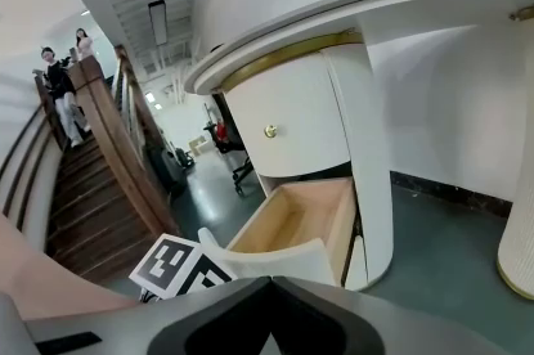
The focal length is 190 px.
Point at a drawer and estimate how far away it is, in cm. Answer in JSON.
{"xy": [292, 97], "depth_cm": 33.4}
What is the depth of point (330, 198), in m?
0.486
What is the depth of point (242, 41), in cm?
24.9
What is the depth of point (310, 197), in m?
0.520
